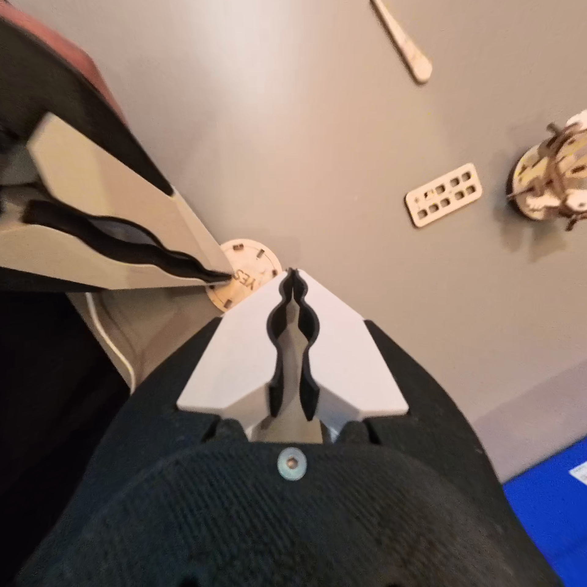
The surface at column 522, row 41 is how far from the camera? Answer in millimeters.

169 millimeters.

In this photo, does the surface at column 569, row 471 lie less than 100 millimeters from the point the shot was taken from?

No.

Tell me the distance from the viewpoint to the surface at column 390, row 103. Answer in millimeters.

166 millimeters.

